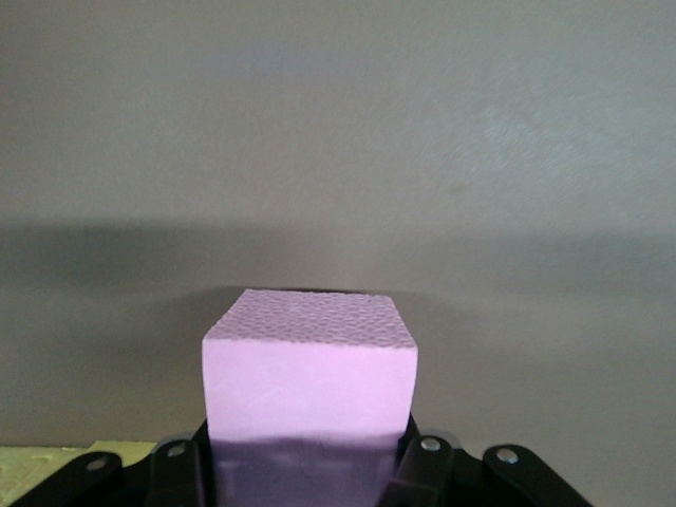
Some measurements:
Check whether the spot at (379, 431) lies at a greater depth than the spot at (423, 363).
No.
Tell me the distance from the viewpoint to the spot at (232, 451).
It's about 115 mm away.
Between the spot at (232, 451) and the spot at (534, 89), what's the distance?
I'd say 192 mm.
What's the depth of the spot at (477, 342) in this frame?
The spot at (477, 342) sits about 203 mm away.
